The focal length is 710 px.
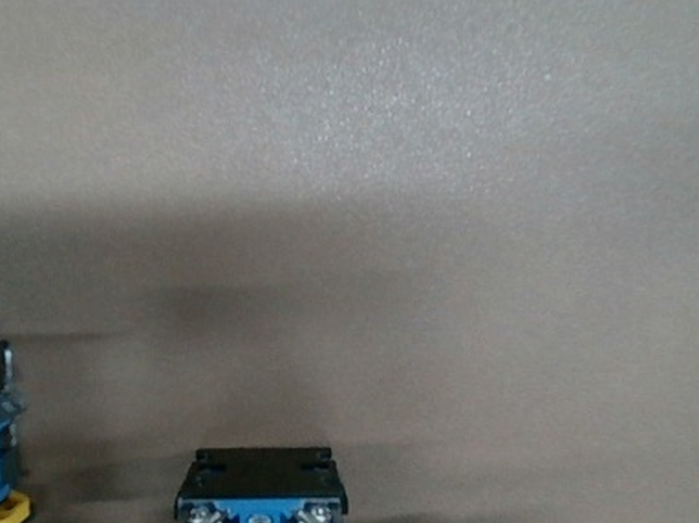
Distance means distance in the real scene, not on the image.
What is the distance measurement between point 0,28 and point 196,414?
0.094m

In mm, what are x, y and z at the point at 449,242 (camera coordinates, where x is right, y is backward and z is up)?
(23, -164, 4)

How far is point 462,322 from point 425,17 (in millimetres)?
68

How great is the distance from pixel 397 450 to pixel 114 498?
2.71 inches

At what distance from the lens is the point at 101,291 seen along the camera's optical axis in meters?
0.157

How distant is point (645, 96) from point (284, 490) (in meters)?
0.118

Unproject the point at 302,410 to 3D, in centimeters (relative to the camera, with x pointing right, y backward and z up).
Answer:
(-1.1, -16.5, -3.5)

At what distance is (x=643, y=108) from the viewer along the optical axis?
0.541ft

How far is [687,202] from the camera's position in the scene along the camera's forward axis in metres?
0.168

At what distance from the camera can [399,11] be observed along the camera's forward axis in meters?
0.157

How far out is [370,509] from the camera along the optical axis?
0.169m

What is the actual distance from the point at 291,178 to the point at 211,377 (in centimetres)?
4.9

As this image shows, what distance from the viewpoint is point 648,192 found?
167mm

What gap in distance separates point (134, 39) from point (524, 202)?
0.093m

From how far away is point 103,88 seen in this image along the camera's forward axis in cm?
15.3

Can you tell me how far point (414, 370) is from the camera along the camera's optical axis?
0.545 feet

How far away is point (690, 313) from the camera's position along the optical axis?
0.561 feet

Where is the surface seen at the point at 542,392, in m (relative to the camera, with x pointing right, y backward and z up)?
(0.046, -0.170, -0.031)
